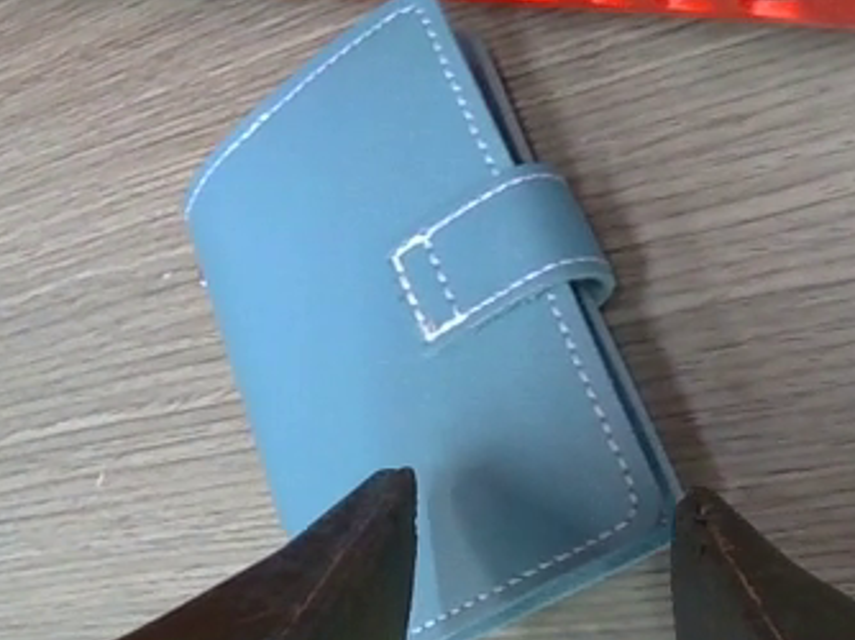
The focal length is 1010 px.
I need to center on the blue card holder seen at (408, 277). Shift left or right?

Left

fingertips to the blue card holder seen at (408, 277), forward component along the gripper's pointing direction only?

38 mm

